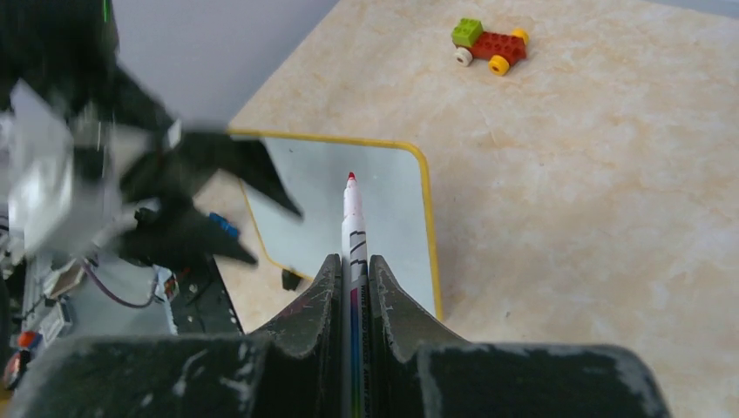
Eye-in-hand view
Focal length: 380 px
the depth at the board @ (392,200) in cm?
About 35.4 cm
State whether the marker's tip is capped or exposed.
Exposed
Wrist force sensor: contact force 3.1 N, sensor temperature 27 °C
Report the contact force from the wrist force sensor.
The contact force is 3.1 N.
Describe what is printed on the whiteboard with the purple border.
The board's border is yellow, not purple, and no print is visible on it.
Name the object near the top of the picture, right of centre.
A toy vehicle made of blocks
